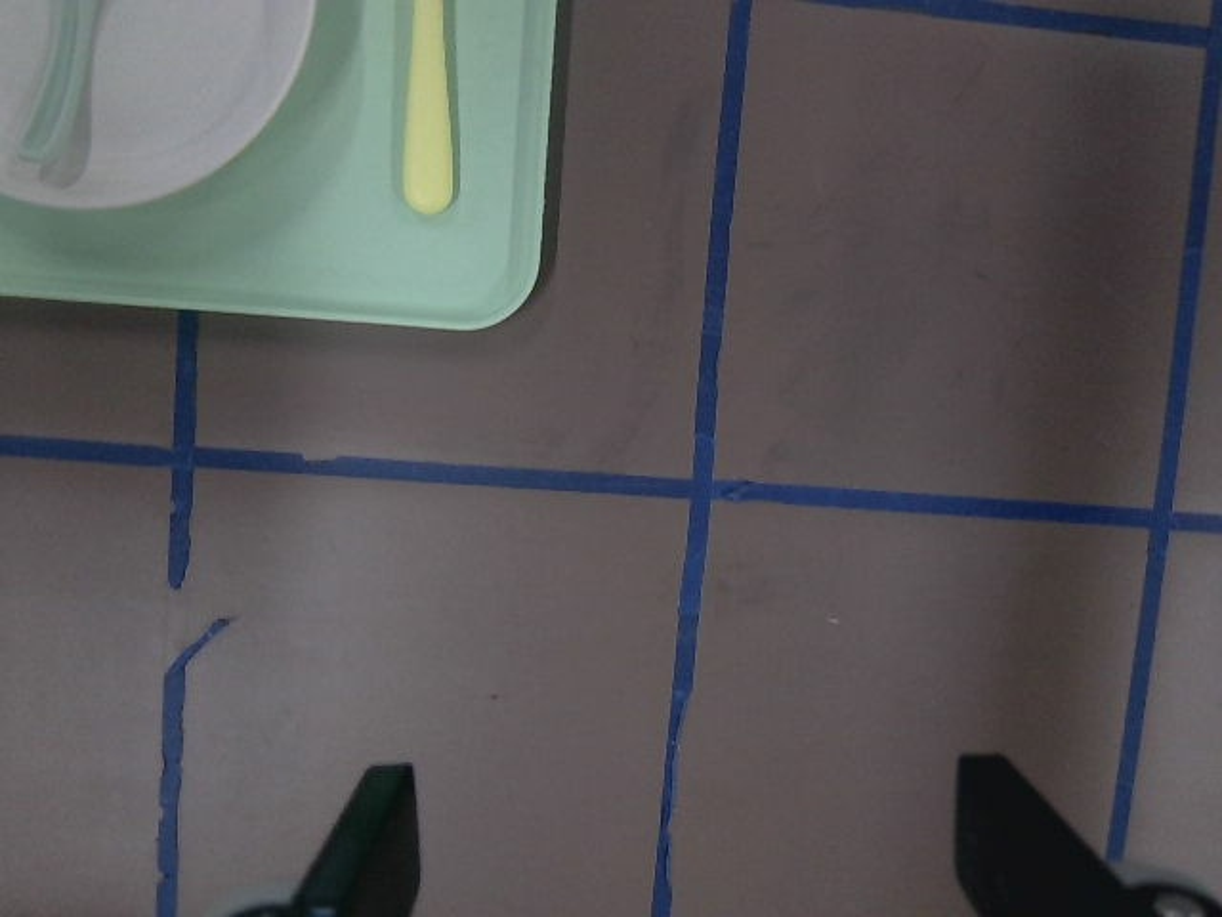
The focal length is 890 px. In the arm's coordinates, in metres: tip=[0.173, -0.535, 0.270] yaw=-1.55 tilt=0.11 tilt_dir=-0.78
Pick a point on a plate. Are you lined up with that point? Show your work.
Plate: pixel (193, 77)
Where the gripper would land: (602, 565)
Error right in the image ≈ -0.178 m
Error up in the image ≈ 0.226 m
Image right, in the arm's axes = (cos(yaw), sin(yaw)) = (cos(-1.55), sin(-1.55)) = (0.021, -1.000)
Image up, in the arm's axes = (-sin(yaw), cos(yaw)) = (1.000, 0.021)
Move = error right · image right + error up · image up = -0.178 · (0.021, -1.000) + 0.226 · (1.000, 0.021) = (0.222, 0.183) m
Target = tip + move = (0.173, -0.535) + (0.222, 0.183) = (0.395, -0.352) m
Length of the move = √(0.222² + 0.183²) = 0.288 m
Lined up (within 0.02 m)? 0.288 ≥ 0.02, so no
